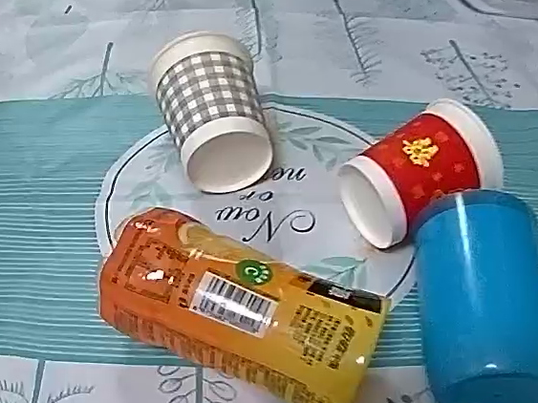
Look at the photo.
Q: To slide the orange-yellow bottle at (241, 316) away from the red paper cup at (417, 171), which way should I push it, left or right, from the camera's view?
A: left
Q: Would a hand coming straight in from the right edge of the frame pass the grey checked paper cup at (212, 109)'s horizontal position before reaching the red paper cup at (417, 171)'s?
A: no
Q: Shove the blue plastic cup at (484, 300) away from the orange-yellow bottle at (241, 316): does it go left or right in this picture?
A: right
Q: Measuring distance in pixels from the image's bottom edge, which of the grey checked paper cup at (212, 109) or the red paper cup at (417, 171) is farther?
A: the grey checked paper cup
